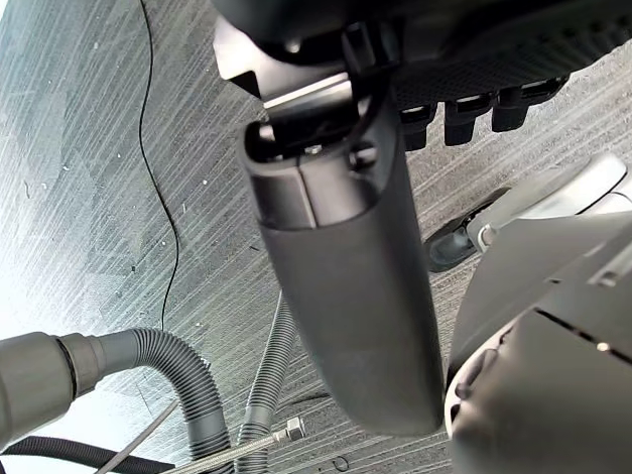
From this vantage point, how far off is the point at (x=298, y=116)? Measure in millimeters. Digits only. 53
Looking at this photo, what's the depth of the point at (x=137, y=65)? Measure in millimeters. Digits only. 821
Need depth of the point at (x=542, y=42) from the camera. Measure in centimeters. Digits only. 5.5
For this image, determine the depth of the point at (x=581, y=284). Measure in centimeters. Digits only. 8.1
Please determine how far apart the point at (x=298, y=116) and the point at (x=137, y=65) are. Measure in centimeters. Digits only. 99.7
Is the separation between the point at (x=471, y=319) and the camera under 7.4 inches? yes
